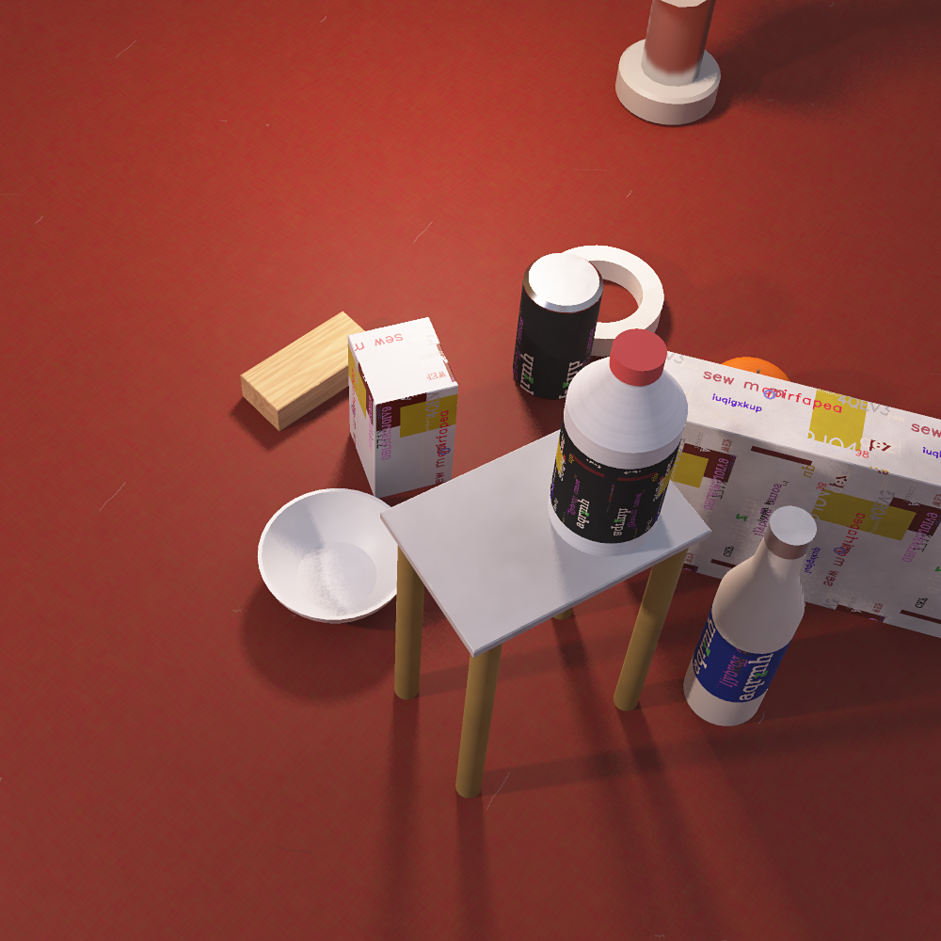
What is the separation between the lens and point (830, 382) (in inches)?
50.91

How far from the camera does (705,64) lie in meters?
1.484

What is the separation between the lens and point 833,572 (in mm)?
1117

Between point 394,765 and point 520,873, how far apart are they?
121mm

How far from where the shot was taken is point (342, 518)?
45.72 inches

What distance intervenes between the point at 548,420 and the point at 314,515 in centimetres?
22.8

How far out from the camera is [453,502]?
2.978 ft

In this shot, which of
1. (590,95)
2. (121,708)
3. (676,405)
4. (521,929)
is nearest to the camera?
(676,405)

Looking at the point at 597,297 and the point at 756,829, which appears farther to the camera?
the point at 597,297

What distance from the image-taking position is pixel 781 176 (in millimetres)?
1445

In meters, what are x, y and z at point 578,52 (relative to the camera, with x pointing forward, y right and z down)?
(1.539, 0.115, -0.445)

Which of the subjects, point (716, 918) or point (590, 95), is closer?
point (716, 918)

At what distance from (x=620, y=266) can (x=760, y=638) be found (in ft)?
1.526

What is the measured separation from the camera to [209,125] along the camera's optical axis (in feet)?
4.735

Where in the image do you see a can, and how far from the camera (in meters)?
(556, 323), 1.178 meters

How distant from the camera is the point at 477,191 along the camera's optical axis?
140.9 cm

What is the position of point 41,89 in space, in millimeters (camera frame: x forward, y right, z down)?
(1460, -432, -384)

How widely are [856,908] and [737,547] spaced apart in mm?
278
